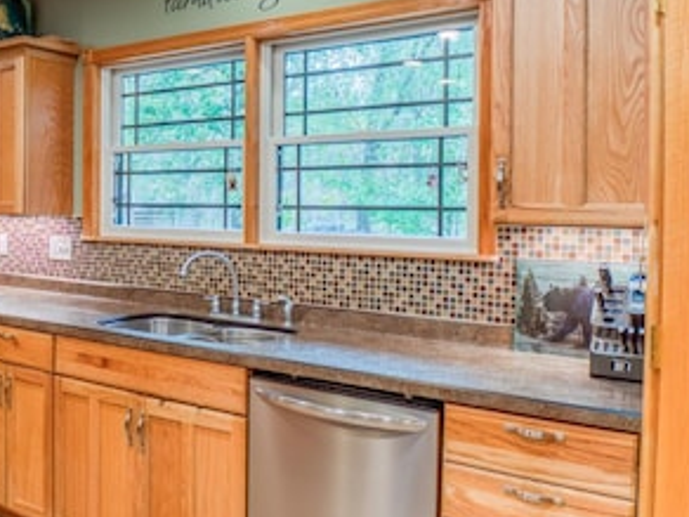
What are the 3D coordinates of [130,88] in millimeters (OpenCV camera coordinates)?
(-1062, -847, 3655)

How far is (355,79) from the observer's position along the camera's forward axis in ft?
10.1

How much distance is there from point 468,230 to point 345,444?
3.17 feet

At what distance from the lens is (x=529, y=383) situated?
7.18 ft

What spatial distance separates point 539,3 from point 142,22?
1.92m

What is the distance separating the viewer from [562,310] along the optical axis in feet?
8.59

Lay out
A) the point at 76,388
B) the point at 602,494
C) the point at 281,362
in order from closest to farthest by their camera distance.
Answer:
the point at 602,494
the point at 281,362
the point at 76,388

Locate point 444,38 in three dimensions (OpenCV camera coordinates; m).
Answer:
(0.35, -0.81, 2.90)

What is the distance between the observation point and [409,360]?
95.8 inches

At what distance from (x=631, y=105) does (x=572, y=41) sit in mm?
240

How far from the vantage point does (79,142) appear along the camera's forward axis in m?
3.67

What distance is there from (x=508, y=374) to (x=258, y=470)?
0.80 metres

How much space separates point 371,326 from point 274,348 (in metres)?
0.53

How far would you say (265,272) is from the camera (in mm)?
3193

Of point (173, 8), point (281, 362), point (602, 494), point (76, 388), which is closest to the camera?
point (602, 494)

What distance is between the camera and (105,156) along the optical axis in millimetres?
3663

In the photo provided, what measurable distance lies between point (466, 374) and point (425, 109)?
1.11m

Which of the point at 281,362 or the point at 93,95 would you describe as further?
the point at 93,95

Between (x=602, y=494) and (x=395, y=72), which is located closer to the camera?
(x=602, y=494)

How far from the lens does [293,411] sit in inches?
92.2

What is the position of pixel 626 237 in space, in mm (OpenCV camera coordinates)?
(821, -72, 2535)

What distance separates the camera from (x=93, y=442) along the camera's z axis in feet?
9.07
